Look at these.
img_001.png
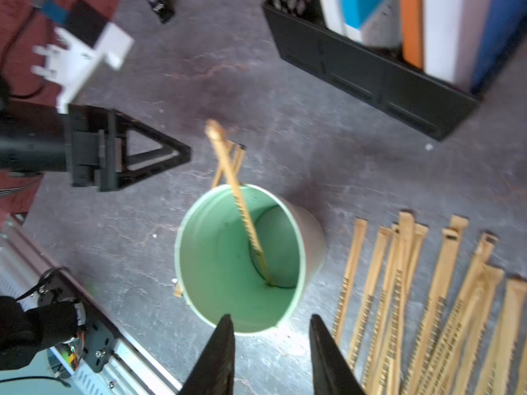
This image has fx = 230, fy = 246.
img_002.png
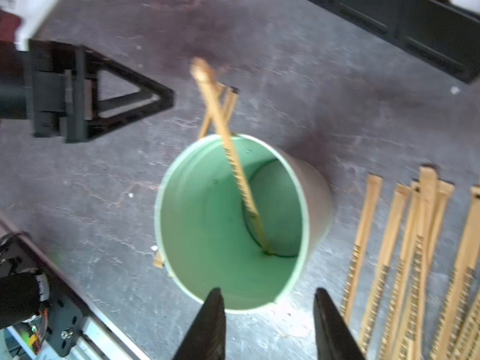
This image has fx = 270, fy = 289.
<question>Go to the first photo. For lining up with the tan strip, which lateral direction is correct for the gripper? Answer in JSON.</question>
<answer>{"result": "right"}</answer>
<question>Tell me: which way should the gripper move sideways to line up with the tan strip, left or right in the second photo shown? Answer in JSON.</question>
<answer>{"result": "right"}</answer>
